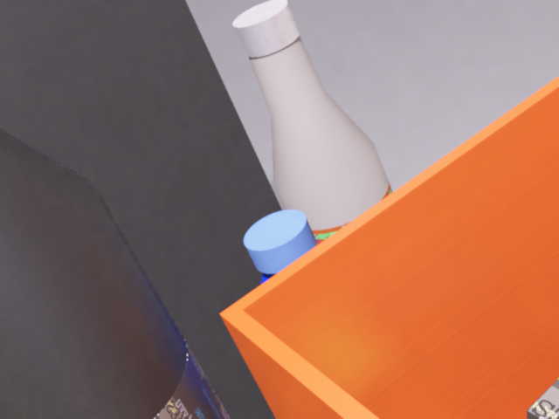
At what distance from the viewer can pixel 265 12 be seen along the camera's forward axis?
17.72 inches

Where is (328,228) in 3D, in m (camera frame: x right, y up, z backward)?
(0.027, -0.010, -0.484)

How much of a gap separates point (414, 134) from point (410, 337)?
2.253 metres

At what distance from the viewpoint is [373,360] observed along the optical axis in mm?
389

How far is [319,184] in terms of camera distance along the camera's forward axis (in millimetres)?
471

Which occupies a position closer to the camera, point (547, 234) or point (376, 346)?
point (376, 346)

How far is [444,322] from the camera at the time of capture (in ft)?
1.324

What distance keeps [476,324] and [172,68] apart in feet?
1.262

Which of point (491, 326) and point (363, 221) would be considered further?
point (491, 326)

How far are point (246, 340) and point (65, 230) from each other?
80mm

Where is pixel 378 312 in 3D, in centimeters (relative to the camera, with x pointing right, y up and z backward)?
(4.2, -4.4, -38.3)

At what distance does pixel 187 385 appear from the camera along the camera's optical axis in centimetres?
35.5

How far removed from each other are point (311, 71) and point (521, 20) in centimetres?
270.5

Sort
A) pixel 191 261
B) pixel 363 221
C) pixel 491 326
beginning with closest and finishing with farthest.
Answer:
pixel 363 221, pixel 491 326, pixel 191 261

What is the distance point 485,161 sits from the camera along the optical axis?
39.0 centimetres

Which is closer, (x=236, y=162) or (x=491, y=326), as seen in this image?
(x=491, y=326)

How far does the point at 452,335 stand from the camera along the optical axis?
408 mm

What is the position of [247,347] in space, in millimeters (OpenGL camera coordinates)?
(-12, -53, -344)

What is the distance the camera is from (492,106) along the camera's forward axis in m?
2.567

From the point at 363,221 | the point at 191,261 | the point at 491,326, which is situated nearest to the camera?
the point at 363,221

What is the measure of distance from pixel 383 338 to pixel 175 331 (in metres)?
0.091

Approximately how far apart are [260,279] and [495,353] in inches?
15.60

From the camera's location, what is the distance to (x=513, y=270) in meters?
0.416
